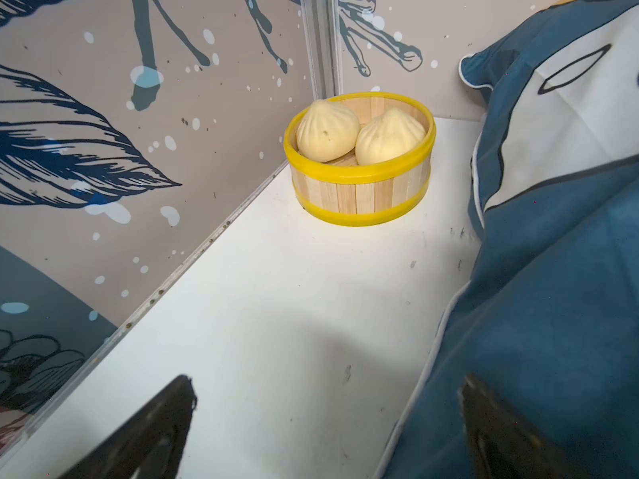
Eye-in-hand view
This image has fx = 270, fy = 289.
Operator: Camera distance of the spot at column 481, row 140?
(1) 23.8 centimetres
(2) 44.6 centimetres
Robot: 1
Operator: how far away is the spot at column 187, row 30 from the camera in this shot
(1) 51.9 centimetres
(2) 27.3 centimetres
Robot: 2
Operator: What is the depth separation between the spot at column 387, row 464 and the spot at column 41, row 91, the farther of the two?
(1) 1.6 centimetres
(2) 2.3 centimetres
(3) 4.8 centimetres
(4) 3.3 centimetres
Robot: 3
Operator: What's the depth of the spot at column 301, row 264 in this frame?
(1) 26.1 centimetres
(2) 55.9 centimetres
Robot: 1
